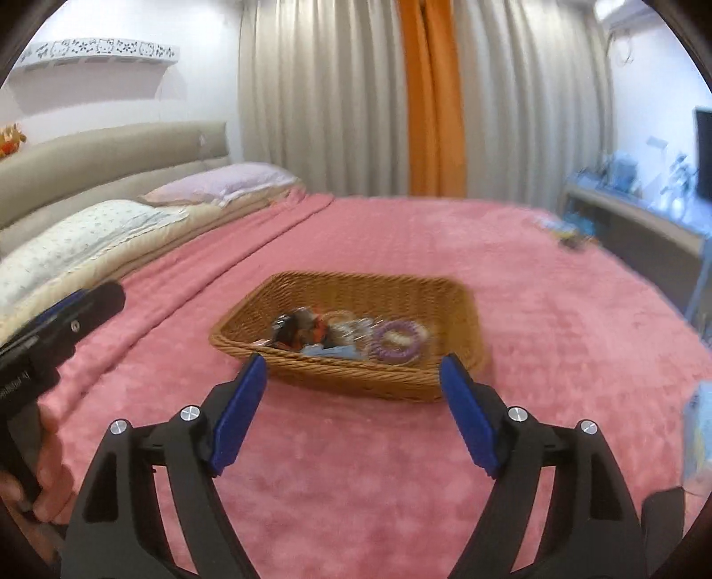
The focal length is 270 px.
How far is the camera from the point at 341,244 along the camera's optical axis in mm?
702

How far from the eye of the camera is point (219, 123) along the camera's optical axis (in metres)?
1.41

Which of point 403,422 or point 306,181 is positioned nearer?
point 403,422

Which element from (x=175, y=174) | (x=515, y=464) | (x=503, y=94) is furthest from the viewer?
(x=503, y=94)

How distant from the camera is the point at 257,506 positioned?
0.15m

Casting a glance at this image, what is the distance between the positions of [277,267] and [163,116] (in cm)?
149.1

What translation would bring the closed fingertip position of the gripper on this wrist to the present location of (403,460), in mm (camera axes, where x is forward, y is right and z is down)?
(66, 39, 106)

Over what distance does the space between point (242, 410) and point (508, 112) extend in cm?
219.5

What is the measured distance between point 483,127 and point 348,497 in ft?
6.88

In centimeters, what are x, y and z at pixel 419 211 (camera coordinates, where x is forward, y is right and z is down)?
(106.5, 25.8, -31.8)

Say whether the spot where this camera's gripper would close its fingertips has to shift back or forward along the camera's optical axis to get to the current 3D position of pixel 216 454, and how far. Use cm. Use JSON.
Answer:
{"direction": "back", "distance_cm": 6.7}

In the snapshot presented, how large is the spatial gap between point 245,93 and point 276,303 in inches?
91.08

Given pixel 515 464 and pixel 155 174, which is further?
pixel 155 174

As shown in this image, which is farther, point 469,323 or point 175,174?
point 175,174

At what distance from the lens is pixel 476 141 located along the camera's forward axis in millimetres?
1612

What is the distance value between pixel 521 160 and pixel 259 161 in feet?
6.76

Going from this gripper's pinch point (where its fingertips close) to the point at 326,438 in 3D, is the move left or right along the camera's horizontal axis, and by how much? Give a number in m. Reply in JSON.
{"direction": "left", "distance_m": 0.027}

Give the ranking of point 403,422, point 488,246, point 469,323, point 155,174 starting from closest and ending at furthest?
point 403,422 → point 469,323 → point 488,246 → point 155,174

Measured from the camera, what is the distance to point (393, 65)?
4.778 ft

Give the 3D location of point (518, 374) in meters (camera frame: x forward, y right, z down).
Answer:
(0.263, 0.186, 0.097)

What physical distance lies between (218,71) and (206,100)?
329 millimetres

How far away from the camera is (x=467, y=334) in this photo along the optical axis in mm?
260

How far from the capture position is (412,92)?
1.54 m

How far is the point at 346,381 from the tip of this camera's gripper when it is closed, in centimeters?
12.8

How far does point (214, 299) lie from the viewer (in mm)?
471

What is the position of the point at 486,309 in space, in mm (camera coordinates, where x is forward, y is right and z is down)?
(388, 201, 30)

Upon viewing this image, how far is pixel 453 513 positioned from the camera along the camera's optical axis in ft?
0.47
